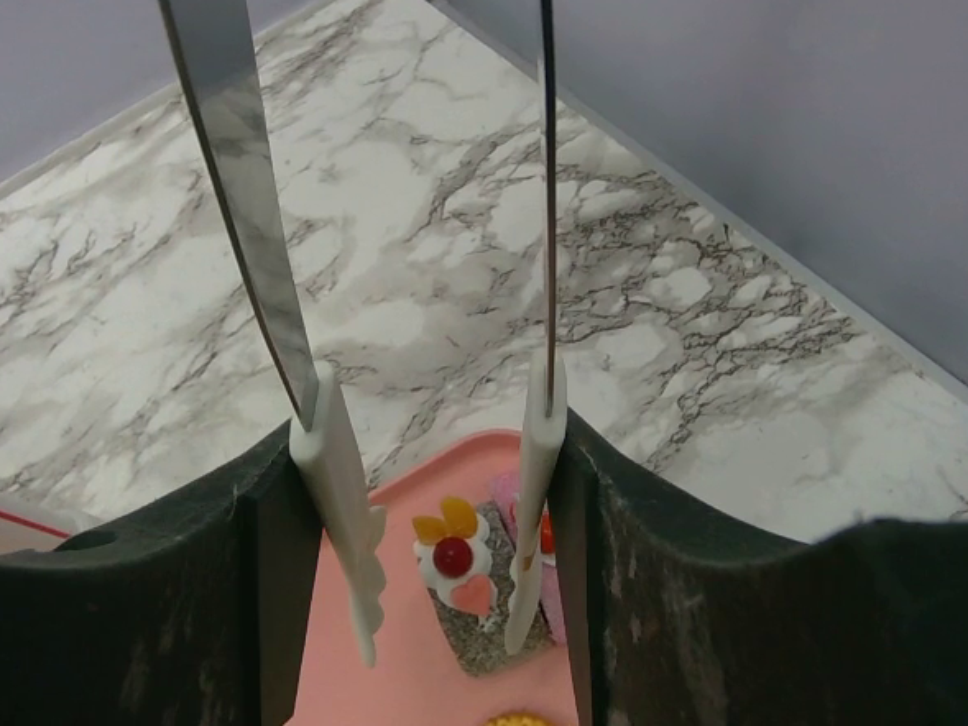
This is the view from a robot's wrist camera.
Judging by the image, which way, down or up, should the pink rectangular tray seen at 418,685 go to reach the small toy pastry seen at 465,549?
up
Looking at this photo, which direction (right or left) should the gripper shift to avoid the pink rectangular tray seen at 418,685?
right
